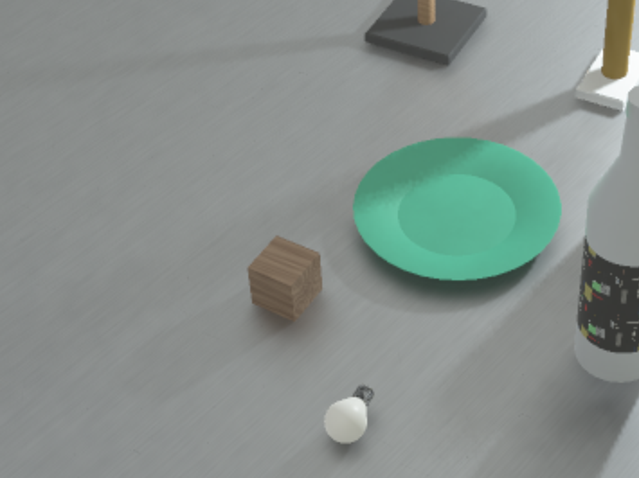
* **measured depth of the plate near <458, 209>:** 145 centimetres
* **lens-to-bulb near <350, 416> distance:** 123 centimetres
* **Distance (the bottle near <629, 250>, the plate near <458, 209>):** 31 centimetres
* **the bulb near <350, 416> to the block near <285, 277> straight line:** 16 centimetres
* **more distant of the surface at <618, 31> / the bottle near <629, 250>:** the surface at <618, 31>
* **distance camera to the surface at <287, 306>:** 135 centimetres
